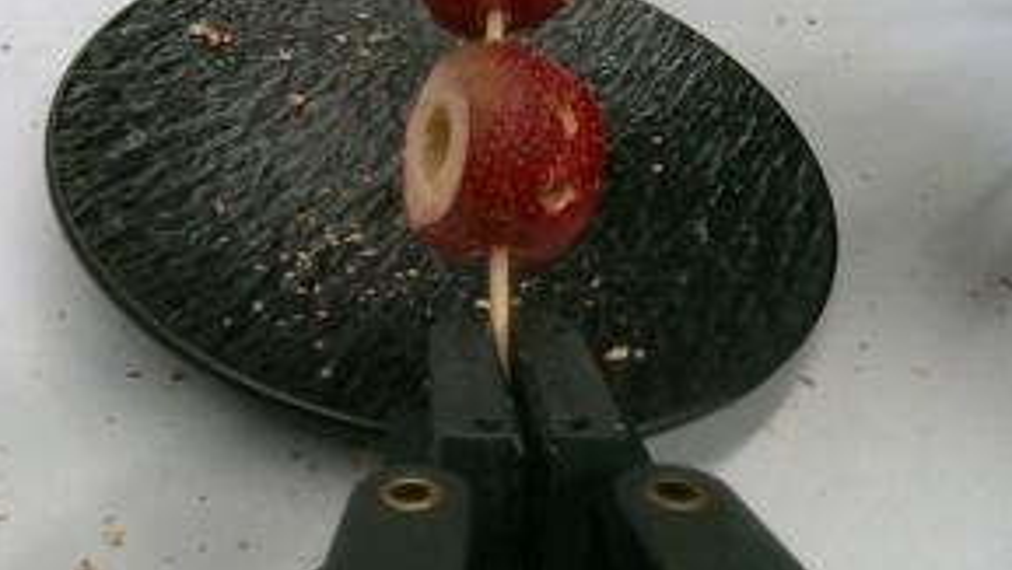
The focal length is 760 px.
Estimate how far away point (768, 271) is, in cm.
19.2
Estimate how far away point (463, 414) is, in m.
0.083
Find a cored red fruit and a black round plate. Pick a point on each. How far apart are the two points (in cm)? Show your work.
Cored red fruit: pixel (506, 131), depth ≈ 9.1 cm
Black round plate: pixel (222, 145), depth ≈ 20.5 cm
Offset across the image ≈ 6.9 cm
Depth offset = 20.5 - 9.1 = 11.4 cm
Total distance = √(offset across the image² + depth offset²) = √(6.9² + 11.4²) = 13.3 cm
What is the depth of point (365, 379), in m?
0.154
